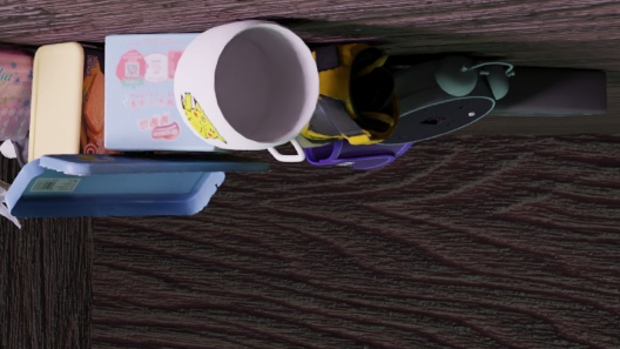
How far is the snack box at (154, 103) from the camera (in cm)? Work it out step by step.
Opposite edges: (160, 33), (160, 151)
Actual size ≈ 9.8 cm
Apparent size = 151 - 33 = 118 px
Focal length ≈ 1080 px
Distance = focal length * actual size / apparent size = 1080 * 9.8 / 118 = 89.7 cm
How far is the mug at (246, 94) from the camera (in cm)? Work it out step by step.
Opposite edges: (173, 85), (319, 85)
Actual size ≈ 10.8 cm
Apparent size = 319 - 173 = 146 px
Distance = focal length * actual size / apparent size = 1080 * 10.8 / 146 = 79.9 cm
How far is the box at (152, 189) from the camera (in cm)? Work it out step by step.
Opposite edges: (17, 173), (266, 169)
Actual size ≈ 20.9 cm
Apparent size = sqrt((266 - 17)^2 + (173 - 169)^2) = 249 px
Distance = focal length * actual size / apparent size = 1080 * 20.9 / 249 = 90.7 cm
